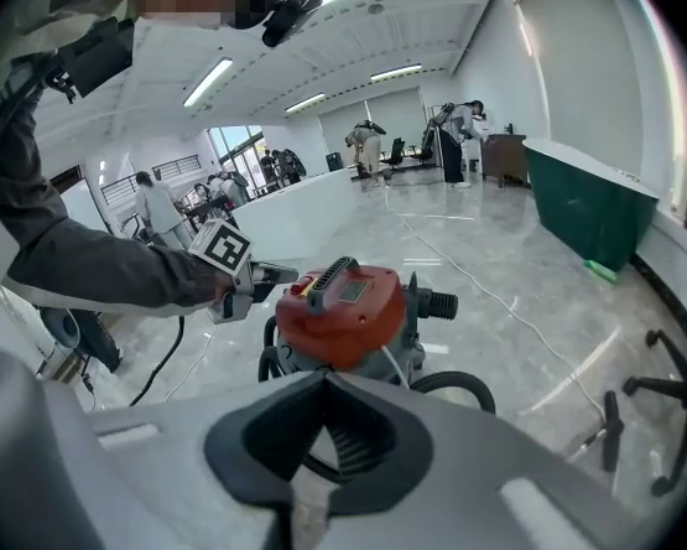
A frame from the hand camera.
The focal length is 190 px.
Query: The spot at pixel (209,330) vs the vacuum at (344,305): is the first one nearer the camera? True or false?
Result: false
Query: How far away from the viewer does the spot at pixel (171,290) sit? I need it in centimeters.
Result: It's roughly 17.7 centimetres from the lens.
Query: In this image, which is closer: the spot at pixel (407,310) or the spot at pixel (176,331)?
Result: the spot at pixel (407,310)
